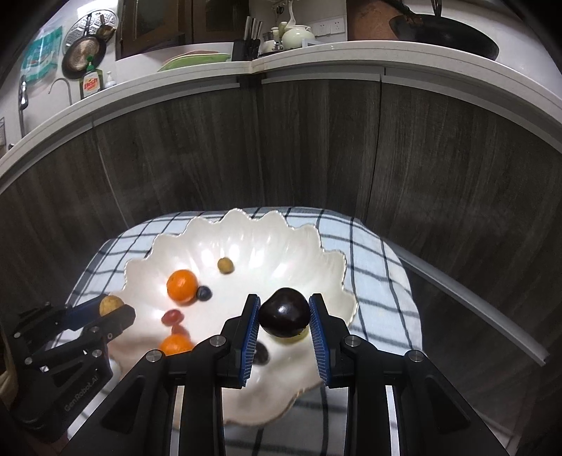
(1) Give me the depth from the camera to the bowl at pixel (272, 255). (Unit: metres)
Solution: 0.297m from the camera.
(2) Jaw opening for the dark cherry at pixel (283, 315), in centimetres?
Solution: Probably around 2.8cm.
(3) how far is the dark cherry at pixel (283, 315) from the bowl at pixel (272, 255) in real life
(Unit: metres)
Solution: They're about 0.192m apart.
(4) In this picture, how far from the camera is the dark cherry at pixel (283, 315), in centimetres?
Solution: I'd say 10.6cm.
